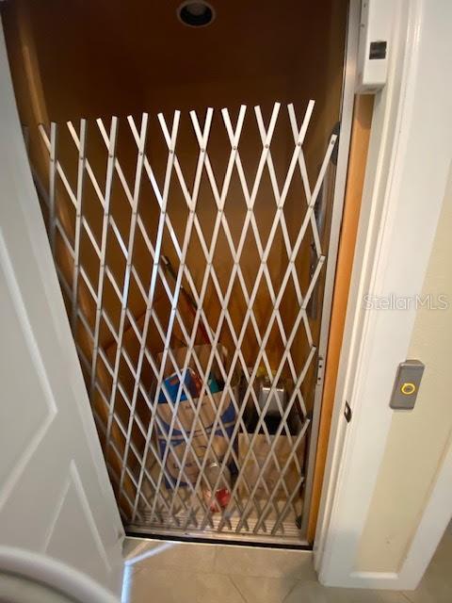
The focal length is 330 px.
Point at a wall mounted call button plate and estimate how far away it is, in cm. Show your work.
Location: (407, 384)
Opposite edges: (399, 409), (414, 360)
Size in pixels = sqrt((414 - 399)^2 + (409 - 360)^2) = 51 px
Physical size: about 12.0 cm
Depth = focal length * physical size / size in pixels = 330 * 12.0 / 51 = 77.6 cm
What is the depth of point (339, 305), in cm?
84.4
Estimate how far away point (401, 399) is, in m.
0.776
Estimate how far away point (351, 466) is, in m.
0.859
